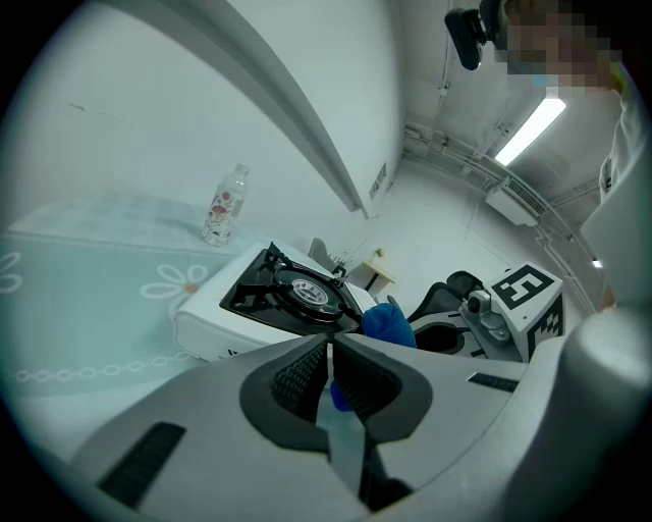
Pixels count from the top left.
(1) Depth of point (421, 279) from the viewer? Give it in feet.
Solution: 8.4 feet or so.
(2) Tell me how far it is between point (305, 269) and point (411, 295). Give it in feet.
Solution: Close to 9.4 feet.
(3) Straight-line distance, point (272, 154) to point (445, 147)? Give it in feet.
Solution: ~8.9 feet
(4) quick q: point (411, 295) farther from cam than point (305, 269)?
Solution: Yep.
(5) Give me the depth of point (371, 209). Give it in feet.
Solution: I'd estimate 8.4 feet.
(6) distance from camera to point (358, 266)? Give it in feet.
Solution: Somewhere near 9.6 feet.
